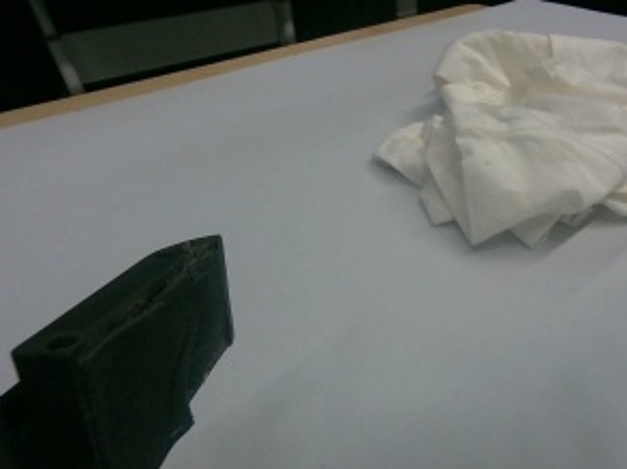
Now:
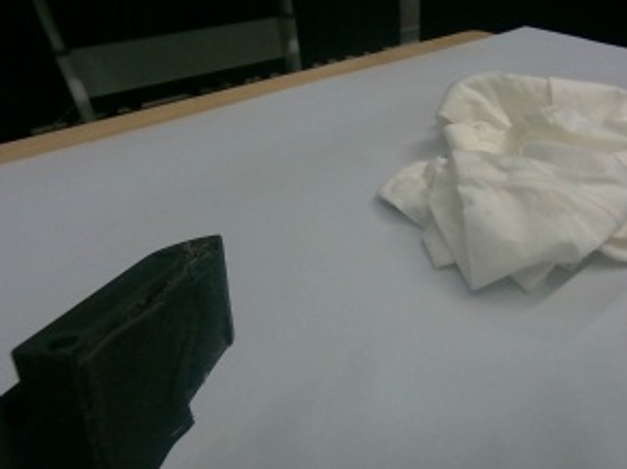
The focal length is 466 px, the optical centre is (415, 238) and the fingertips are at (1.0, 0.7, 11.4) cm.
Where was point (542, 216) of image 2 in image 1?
[544, 164]
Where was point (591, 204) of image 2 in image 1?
[595, 153]
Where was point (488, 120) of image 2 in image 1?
[487, 81]
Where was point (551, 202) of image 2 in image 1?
[553, 150]
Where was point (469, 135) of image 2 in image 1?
[467, 95]
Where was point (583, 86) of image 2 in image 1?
[585, 43]
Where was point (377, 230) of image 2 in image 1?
[373, 190]
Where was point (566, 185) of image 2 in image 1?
[569, 134]
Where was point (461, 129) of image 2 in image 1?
[458, 89]
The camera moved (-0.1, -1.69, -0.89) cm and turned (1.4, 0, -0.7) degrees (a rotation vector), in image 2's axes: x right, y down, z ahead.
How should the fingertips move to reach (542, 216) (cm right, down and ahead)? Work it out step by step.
Match in image 1: (544, 164)
Lens distortion: small
Without the rotation = (544, 164) rotated by (-1.4, 0, 0.7) degrees = (544, 177)
Parallax in y = 177 - 216 = -39 px
Pixels from centre = 177 - 238 = -61 px
Depth = (focal length * move down - pixels from centre * move ahead) / parallax = (466 * (-1.69) - (-61) * (-0.89)) / (-39) = (-787.54 - 54.29) / (-39) = -841.83 / (-39) = 21.6 cm
Right of the camera = (x - centre x) * depth / focal length = (542 - 415) * 21.6 / 466 = 5.9 cm
Down from the camera = (y - centre y) * depth / focal length = (216 - 238) * 21.6 / 466 = -1.0 cm
Offset = (right, down, depth) - fingertips = (5.9, -1.0, 21.6) - (1.0, 0.7, 11.4) = (4.9, -1.7, 10.2) cm
Between the fingers? no
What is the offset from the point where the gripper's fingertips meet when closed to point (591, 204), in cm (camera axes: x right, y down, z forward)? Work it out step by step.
Match in image 1: (595, 153)
Lens distortion: small
Without the rotation = (595, 153) rotated by (-1.4, 0, 0.7) degrees = (595, 167)
Parallax in y = 167 - 204 = -37 px
Pixels from centre = 167 - 238 = -71 px
Depth = (focal length * move down - pixels from centre * move ahead) / parallax = (466 * (-1.69) - (-71) * (-0.89)) / (-37) = (-787.54 - 63.19) / (-37) = -850.73 / (-37) = 23.0 cm
Right of the camera = (x - centre x) * depth / focal length = (591 - 415) * 23.0 / 466 = 8.7 cm
Down from the camera = (y - centre y) * depth / focal length = (204 - 238) * 23.0 / 466 = -1.7 cm
Offset = (right, down, depth) - fingertips = (8.7, -1.7, 23.0) - (1.0, 0.7, 11.4) = (7.7, -2.4, 11.6) cm
Between the fingers? no
